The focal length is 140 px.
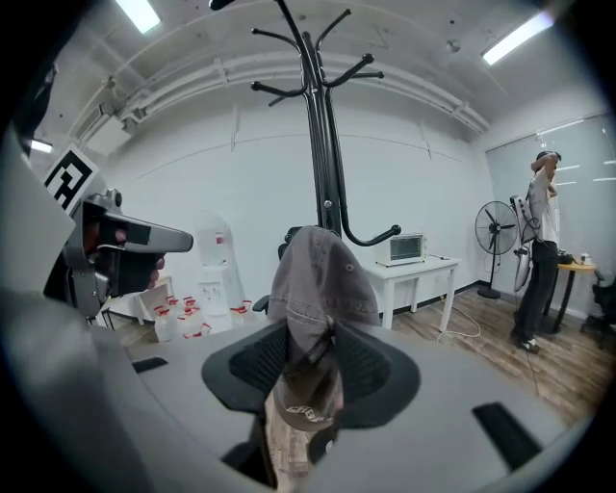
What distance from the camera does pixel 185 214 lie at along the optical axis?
54.25 inches

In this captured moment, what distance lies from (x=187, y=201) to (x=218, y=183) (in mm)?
461

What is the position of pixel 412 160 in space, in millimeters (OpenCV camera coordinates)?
(1398, -1193, 1584)

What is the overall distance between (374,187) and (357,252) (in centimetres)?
80.0

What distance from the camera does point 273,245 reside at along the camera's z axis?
1.512 meters

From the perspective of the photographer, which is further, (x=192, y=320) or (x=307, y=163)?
(x=307, y=163)

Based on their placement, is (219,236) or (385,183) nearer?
(219,236)

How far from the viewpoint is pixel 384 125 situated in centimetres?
152.4

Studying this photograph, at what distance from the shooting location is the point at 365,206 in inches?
61.72

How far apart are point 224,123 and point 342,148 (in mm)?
1499

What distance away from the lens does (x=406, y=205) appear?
161.5 centimetres

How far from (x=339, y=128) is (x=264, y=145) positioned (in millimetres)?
928

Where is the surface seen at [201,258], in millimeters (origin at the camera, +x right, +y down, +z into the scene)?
(-1061, 110, 1230)

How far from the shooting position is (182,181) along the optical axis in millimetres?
1341

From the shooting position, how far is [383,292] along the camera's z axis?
5.295ft

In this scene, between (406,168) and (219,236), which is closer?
(219,236)

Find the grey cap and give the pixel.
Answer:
(319, 288)

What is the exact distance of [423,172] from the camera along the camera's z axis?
63.33 inches
